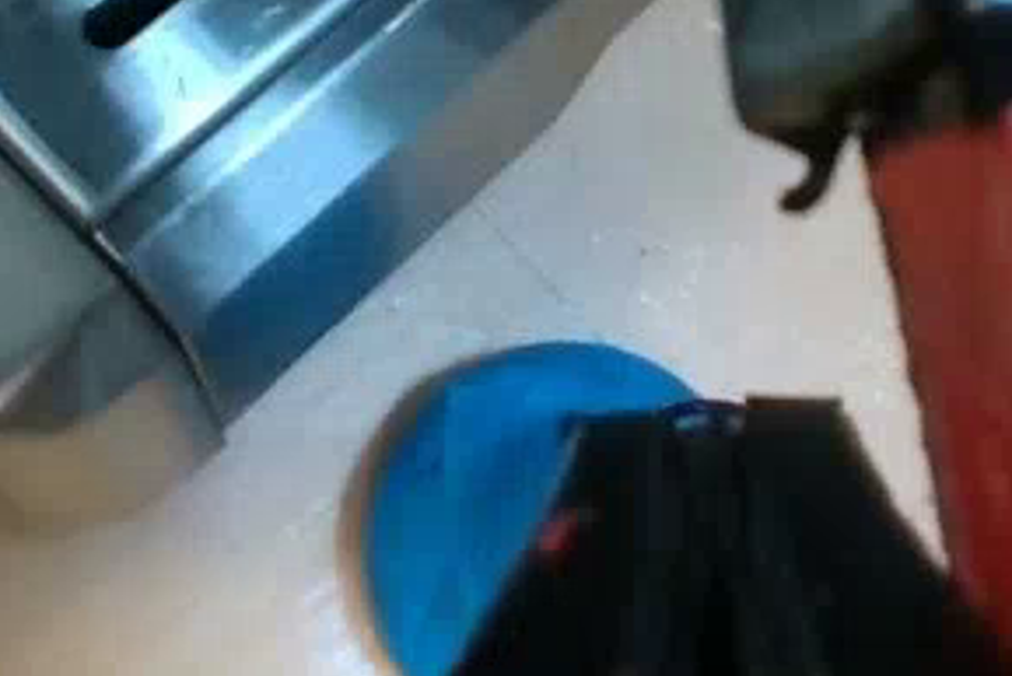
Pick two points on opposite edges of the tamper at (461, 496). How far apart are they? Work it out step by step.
Real size ≈ 4.2 cm
Edges: (367, 603), (597, 344)
Size in pixels = √((597 − 367)² + (603 − 344)²) = 346 px
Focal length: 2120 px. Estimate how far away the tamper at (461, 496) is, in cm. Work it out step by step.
Distance = focal length × real size / size in pixels = 2120 × 4.2 / 346 = 25.7 cm
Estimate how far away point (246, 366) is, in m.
0.23
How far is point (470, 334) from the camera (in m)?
0.27
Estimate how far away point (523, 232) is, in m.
0.28
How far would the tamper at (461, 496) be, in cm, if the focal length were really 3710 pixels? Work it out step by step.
Distance = focal length × real size / size in pixels = 3710 × 4.2 / 346 = 45.0 cm
